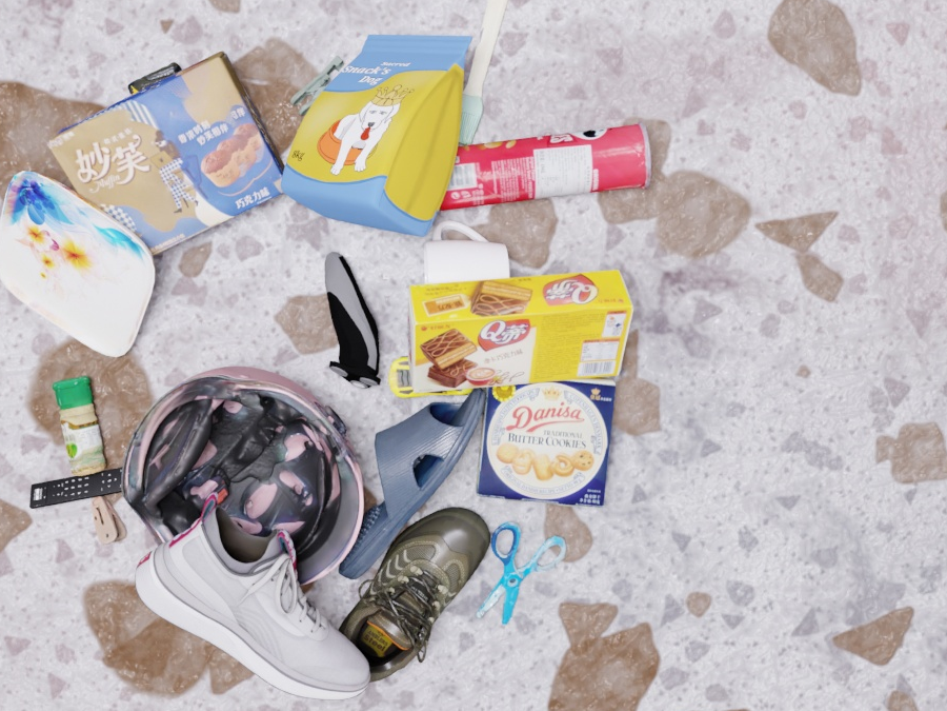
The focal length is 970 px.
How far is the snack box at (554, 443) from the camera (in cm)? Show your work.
Opposite edges: (483, 443), (610, 443)
Actual span parallel to the image plane ~ 14.3 cm
Apparent span = 610 - 483 = 127 px
Depth = focal length * actual span / apparent span = 970 * 14.3 / 127 = 109.2 cm
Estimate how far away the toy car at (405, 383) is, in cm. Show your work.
Opposite edges: (394, 360), (465, 395)
Actual span parallel to the image plane ~ 9.0 cm
Apparent span = sqrt((465 - 394)**2 + (395 - 360)**2) = 79 px
Depth = focal length * actual span / apparent span = 970 * 9.0 / 79 = 110.5 cm
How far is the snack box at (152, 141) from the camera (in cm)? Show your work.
Opposite edges: (77, 192), (254, 104)
Actual span parallel to the image plane ~ 21.4 cm
Apparent span = sqrt((254 - 77)**2 + (192 - 104)**2) = 198 px
Depth = focal length * actual span / apparent span = 970 * 21.4 / 198 = 104.8 cm
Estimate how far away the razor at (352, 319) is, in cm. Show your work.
Opposite edges: (345, 258), (351, 383)
Actual span parallel to the image plane ~ 14.1 cm
Apparent span = sqrt((351 - 345)**2 + (383 - 258)**2) = 125 px
Depth = focal length * actual span / apparent span = 970 * 14.1 / 125 = 109.4 cm
